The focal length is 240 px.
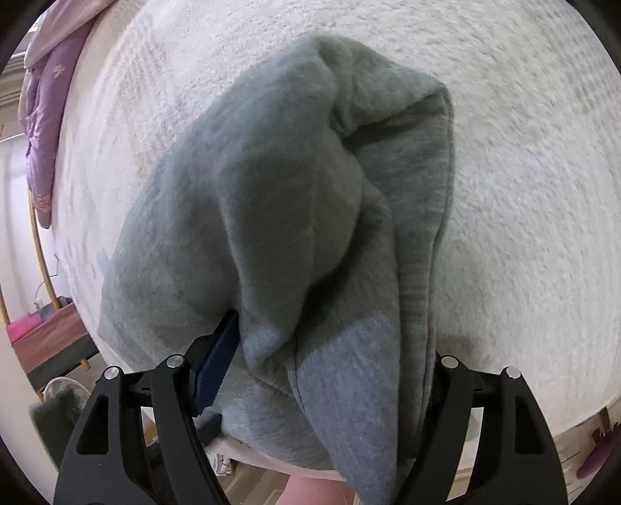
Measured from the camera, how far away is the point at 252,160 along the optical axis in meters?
0.069

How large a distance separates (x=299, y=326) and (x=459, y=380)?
0.225 feet

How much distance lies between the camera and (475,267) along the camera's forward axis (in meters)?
0.103

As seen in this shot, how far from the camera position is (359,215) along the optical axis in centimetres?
9.0

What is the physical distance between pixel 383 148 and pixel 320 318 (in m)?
0.076

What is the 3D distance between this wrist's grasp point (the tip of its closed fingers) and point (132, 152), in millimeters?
218

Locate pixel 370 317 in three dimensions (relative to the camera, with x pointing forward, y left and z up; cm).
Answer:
(8.2, -2.1, -2.1)

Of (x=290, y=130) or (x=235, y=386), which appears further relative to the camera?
(x=235, y=386)

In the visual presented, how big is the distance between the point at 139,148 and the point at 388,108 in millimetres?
202

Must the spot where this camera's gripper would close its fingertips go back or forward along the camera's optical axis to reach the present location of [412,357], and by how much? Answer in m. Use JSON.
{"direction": "back", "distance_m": 0.051}

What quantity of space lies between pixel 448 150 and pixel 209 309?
0.474 feet

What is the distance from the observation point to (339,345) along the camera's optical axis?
8.6cm

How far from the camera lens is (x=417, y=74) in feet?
0.249

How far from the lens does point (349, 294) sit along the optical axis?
8.8 cm

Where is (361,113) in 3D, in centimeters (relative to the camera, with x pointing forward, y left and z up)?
(8.4, -2.1, 5.8)

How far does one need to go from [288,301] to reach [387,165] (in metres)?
0.069

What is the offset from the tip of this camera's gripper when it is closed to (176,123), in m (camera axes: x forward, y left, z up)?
(0.004, 0.095, 0.131)

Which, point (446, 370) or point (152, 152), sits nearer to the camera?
point (446, 370)

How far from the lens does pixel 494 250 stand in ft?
0.316

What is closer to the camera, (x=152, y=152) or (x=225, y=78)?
(x=225, y=78)

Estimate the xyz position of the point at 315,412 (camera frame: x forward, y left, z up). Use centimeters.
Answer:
(9.0, -0.2, -6.8)

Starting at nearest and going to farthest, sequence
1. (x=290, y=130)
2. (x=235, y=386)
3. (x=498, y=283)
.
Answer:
(x=290, y=130) → (x=498, y=283) → (x=235, y=386)

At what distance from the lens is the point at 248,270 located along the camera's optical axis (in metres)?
0.084

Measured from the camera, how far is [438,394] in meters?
0.066

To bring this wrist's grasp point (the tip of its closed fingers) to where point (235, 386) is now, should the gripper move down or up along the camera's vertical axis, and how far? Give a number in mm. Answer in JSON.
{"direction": "down", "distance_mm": 50}

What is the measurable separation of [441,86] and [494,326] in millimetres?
128

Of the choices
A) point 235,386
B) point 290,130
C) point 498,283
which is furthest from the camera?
point 235,386
